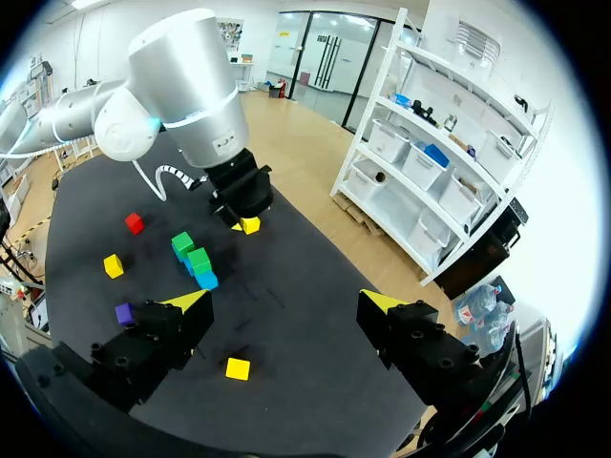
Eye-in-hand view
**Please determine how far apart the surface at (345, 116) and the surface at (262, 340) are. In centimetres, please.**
It's about 333.9 cm.

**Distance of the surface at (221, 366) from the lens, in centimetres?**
The surface at (221, 366) sits about 23.3 cm away.

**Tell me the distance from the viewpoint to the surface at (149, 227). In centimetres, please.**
It's about 36.0 cm away.

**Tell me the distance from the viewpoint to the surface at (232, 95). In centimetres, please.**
Close to 17.9 cm.

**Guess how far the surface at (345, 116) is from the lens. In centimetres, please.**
Roughly 287.5 cm.

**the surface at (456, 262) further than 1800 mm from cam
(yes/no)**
No.

